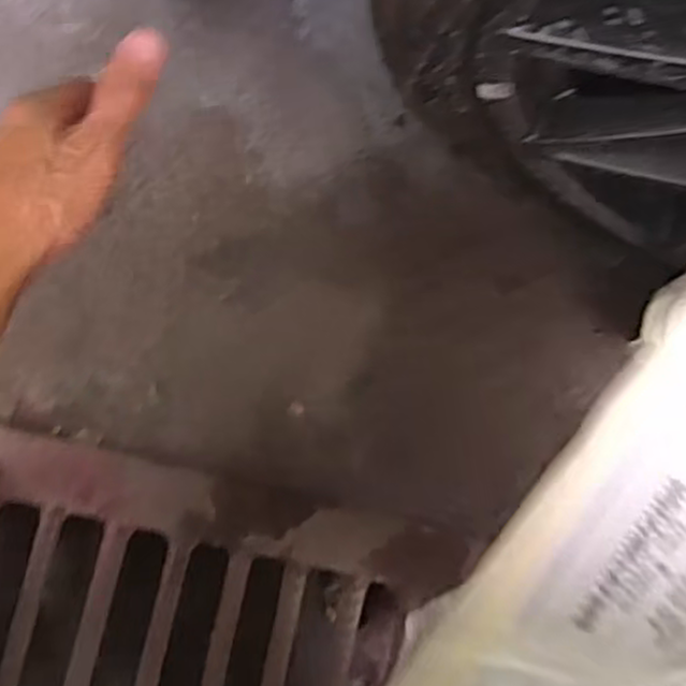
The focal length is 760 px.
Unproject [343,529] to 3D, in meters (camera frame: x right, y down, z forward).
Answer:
(-0.009, 0.136, 0.659)

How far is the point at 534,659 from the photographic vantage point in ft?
0.94

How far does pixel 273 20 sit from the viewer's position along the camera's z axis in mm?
626

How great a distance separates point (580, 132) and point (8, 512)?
1.618ft

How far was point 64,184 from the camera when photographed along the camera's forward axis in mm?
327

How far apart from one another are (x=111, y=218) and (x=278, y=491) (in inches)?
9.89

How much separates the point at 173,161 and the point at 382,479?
303 millimetres

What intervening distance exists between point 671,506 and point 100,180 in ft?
0.82

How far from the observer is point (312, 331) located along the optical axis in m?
0.65

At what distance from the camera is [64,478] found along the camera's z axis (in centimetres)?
58.5

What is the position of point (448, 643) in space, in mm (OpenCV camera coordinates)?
(28, 88, 276)

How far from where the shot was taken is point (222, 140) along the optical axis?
2.008 feet

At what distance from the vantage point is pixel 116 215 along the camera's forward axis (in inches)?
23.09

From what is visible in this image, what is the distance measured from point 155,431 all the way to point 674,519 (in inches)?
16.67

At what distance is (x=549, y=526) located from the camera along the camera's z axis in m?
0.25

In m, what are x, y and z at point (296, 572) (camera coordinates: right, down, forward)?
(-0.046, 0.170, 0.660)

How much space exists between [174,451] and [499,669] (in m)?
0.37

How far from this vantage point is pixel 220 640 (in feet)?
2.13
